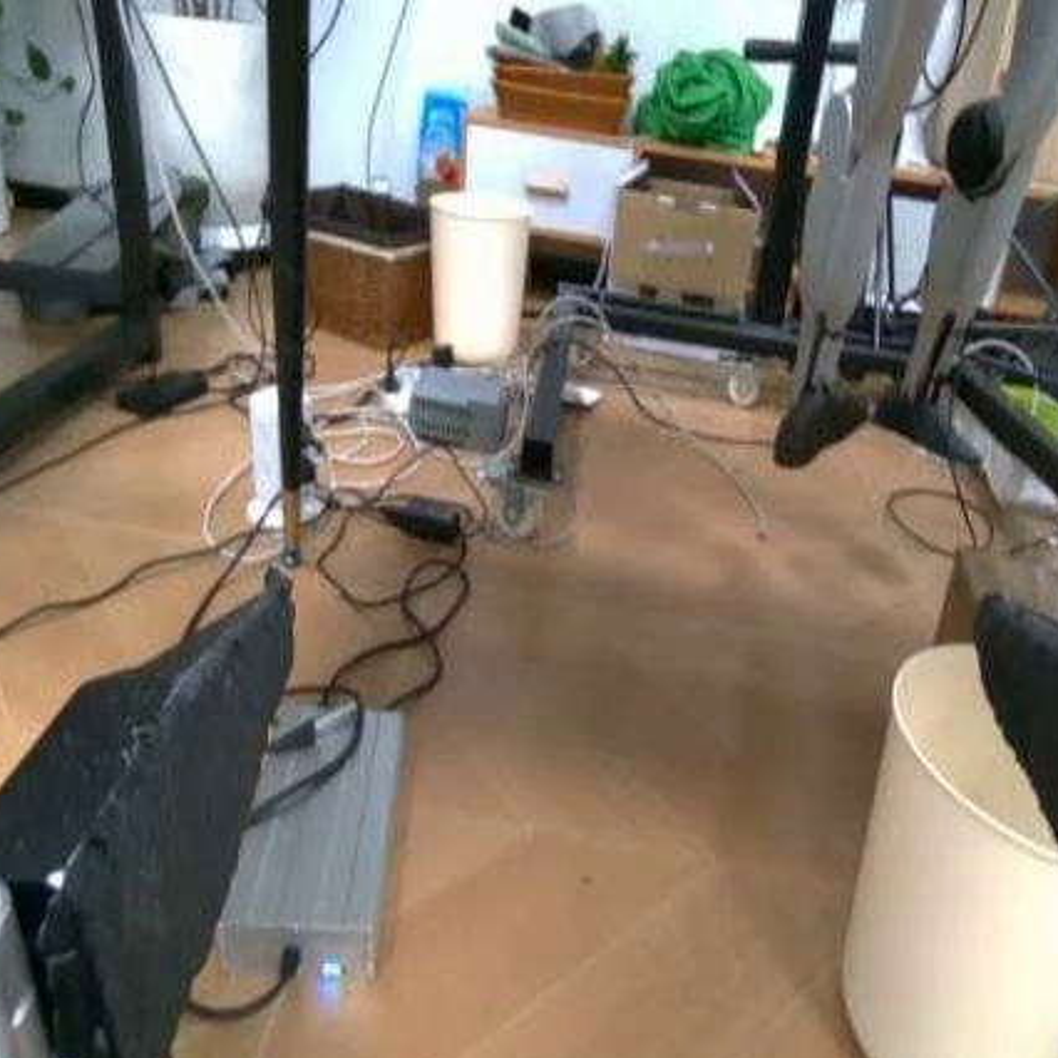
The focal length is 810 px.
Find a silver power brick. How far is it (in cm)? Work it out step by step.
Location: (321, 848)
Edge pixels: (297, 947), (337, 707)
Span in the image = sqrt((337 - 297)^2 + (947 - 707)^2) = 243 px
True span: about 23.1 cm
Depth = focal length * true span / span in the image = 810 * 23.1 / 243 = 77.0 cm
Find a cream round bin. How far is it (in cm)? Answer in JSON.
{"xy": [979, 897], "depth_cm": 56.3}
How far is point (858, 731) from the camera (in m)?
1.059
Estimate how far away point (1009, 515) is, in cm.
162.4
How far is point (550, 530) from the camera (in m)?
1.380
